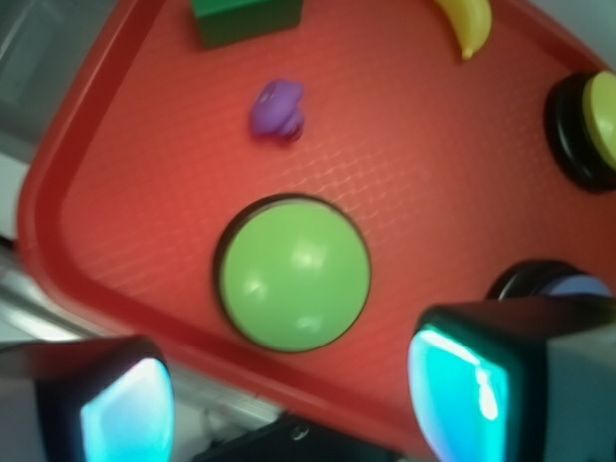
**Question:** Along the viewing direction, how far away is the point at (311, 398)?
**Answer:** 168 millimeters

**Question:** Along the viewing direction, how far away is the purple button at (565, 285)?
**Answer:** 174 millimeters

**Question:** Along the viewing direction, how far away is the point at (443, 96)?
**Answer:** 205 millimeters

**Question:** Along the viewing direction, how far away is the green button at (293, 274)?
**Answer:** 153 millimeters

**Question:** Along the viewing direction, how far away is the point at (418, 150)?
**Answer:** 200 millimeters

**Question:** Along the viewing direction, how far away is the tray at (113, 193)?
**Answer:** 175 millimeters

